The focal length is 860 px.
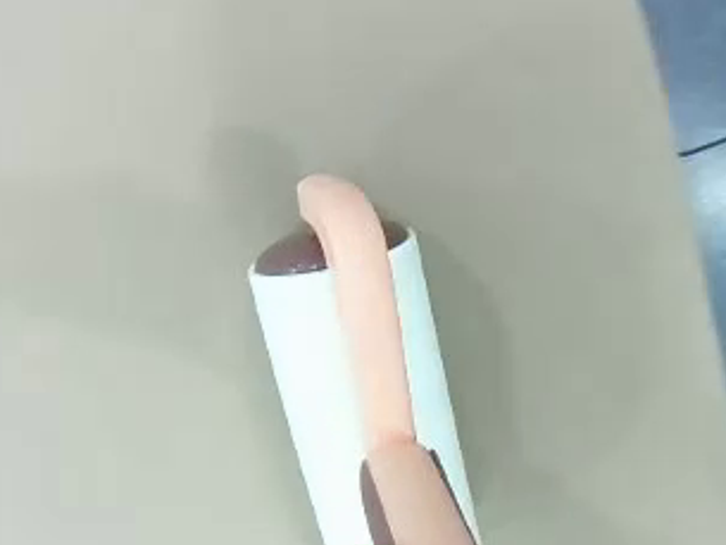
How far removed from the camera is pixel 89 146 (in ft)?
0.79

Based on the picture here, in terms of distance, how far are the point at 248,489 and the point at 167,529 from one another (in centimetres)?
3.3

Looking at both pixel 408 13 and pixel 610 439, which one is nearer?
pixel 408 13

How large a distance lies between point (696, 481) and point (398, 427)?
0.13m

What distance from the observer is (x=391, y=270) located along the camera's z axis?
200 millimetres

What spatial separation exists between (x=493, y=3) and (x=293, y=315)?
101mm

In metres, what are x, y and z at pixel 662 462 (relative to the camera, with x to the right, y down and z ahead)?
(0.096, 0.061, 0.261)

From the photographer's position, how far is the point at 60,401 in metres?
0.26

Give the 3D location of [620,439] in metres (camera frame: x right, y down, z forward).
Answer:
(0.081, 0.052, 0.260)

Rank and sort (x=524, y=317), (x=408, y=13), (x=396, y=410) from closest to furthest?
(x=396, y=410), (x=408, y=13), (x=524, y=317)

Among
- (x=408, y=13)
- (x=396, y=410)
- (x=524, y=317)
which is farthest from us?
(x=524, y=317)

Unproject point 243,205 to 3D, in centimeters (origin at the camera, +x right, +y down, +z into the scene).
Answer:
(-3.4, -1.9, 24.5)

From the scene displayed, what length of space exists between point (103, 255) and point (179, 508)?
0.09m

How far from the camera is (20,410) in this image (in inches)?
10.38

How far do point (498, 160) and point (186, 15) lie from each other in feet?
0.32

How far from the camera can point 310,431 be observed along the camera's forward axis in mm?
227

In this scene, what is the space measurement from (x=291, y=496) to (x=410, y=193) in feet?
0.34

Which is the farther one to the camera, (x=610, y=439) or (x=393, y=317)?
(x=610, y=439)

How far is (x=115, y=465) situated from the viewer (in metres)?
0.27

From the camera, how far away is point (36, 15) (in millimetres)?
232

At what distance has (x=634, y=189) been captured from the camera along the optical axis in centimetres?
24.0

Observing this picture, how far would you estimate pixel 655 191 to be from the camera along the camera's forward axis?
0.24 m

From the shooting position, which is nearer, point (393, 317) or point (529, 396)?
point (393, 317)
